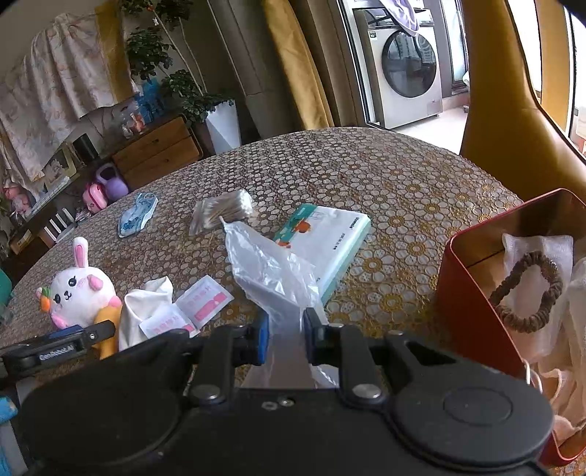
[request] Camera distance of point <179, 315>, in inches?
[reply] That's 10.4 inches.
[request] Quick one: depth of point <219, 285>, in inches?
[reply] The camera is 11.4 inches from point <219, 285>.
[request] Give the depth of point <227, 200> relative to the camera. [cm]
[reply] About 37.9 centimetres.
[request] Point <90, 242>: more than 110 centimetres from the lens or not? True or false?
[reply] False
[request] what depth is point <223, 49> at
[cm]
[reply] Approximately 134.2 centimetres.
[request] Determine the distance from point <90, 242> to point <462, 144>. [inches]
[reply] Roughly 37.3 inches in a straight line.
